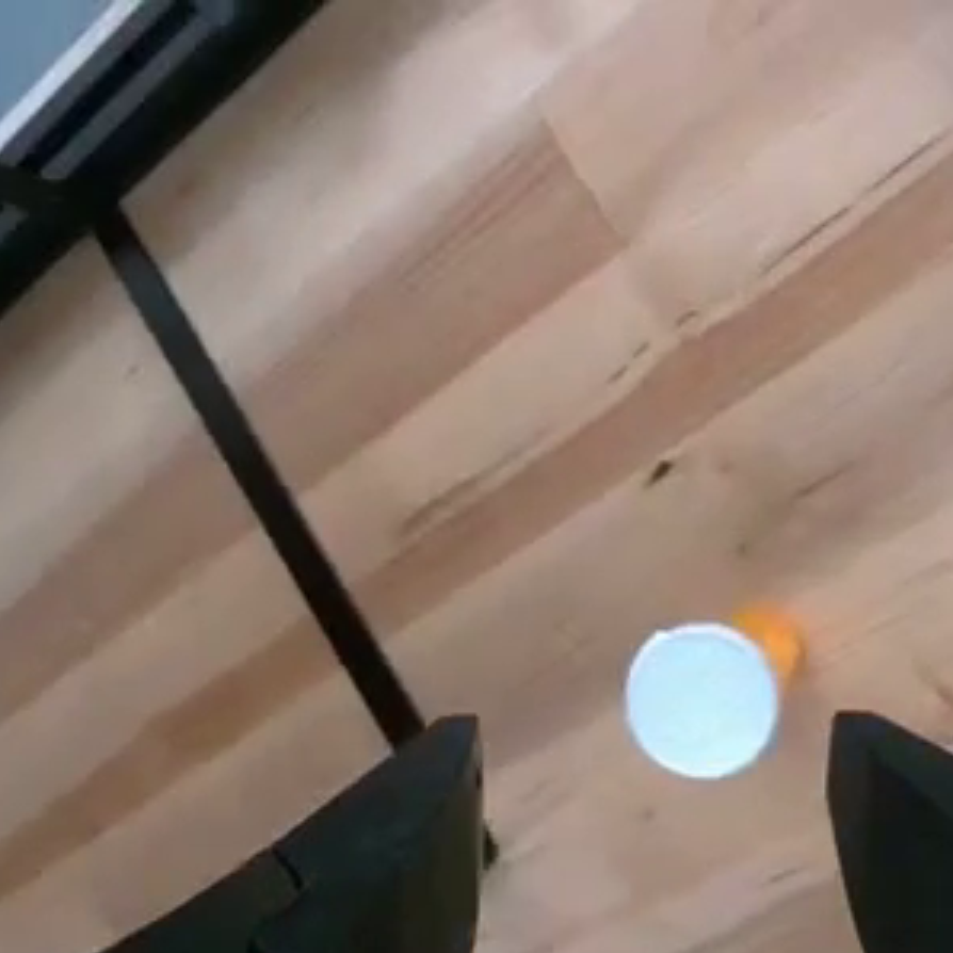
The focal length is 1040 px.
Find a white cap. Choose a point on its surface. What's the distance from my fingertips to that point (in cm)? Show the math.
Where the fingertips would meet: at (674, 752), depth ~ 10.9 cm
White cap: at (698, 685), depth ~ 18.0 cm
Forward = object depth - fingertip depth = 18.0 - 10.9 = 7.1 cm
Right of the fingertips ~ 1.1 cm
Down from the fingertips ~ 0.1 cm
Total distance = sqrt(forward**2 + right**2 + down**2) = sqrt(7.1**2 + 1.1**2 + 0.1**2) = 7.2 cm
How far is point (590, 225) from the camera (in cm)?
24.5
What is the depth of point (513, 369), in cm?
25.4
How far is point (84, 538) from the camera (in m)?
0.30
